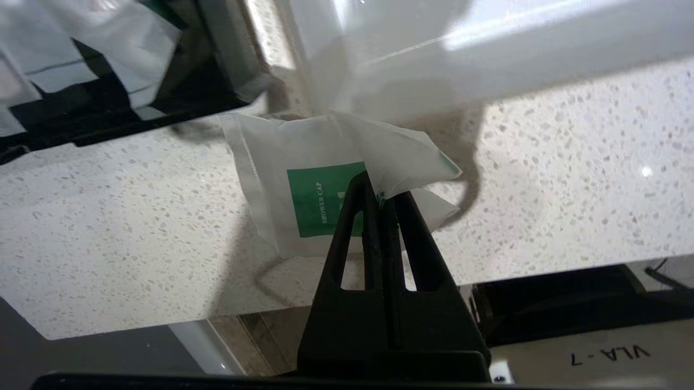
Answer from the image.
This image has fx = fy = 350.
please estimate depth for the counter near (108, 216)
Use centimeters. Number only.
25.1
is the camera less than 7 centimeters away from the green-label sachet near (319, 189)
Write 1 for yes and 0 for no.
0
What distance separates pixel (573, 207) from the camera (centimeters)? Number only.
21.4
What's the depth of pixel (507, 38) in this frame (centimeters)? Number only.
17.6
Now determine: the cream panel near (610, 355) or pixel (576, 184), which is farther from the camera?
cream panel near (610, 355)
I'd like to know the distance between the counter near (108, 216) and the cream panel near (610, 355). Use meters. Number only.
0.423
